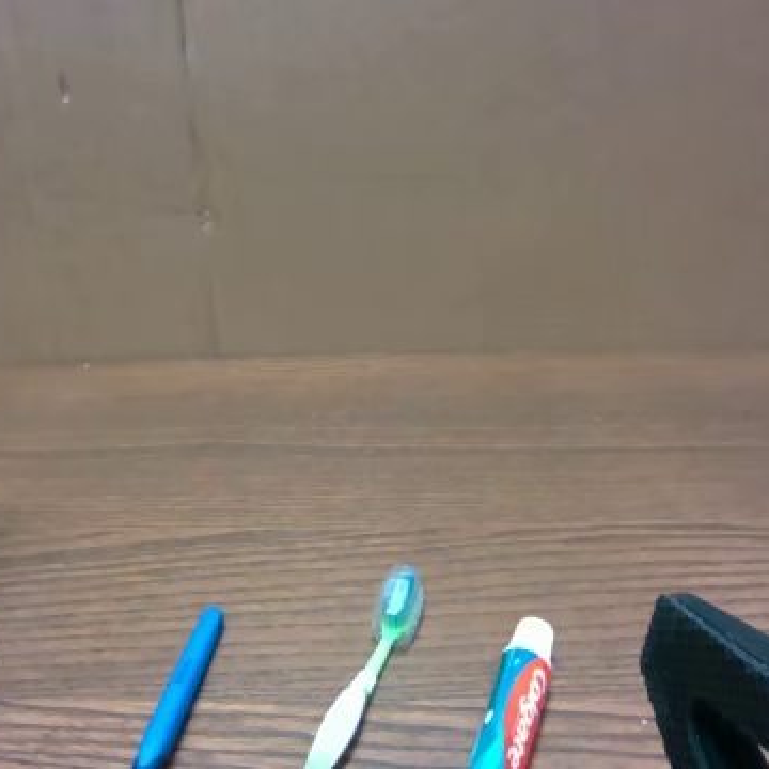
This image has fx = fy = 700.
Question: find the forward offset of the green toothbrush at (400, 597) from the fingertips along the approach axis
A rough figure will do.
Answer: 19 cm

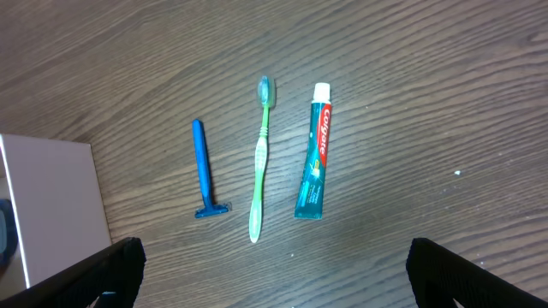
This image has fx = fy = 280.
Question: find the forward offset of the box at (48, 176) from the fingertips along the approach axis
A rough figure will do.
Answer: 18 cm

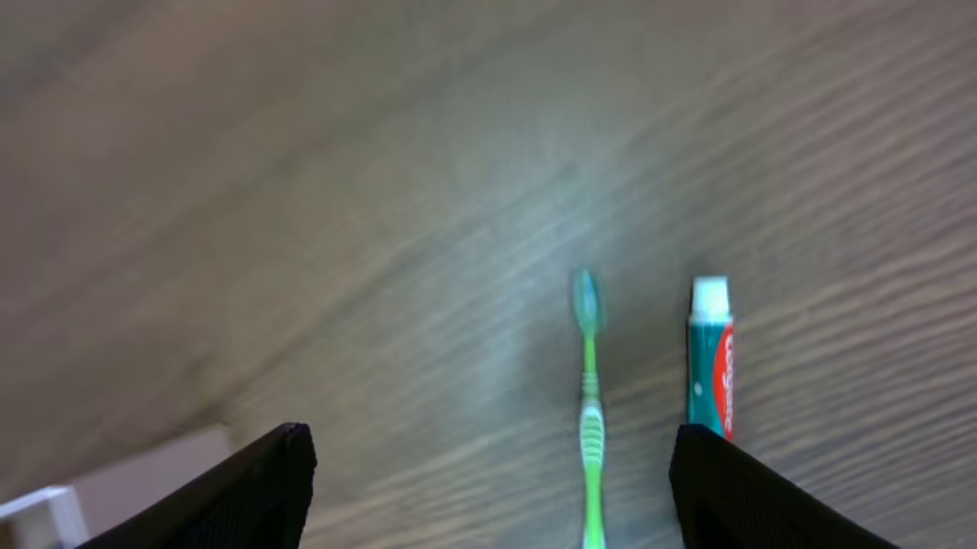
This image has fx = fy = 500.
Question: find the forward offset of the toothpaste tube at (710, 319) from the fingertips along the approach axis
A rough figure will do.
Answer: 15 cm

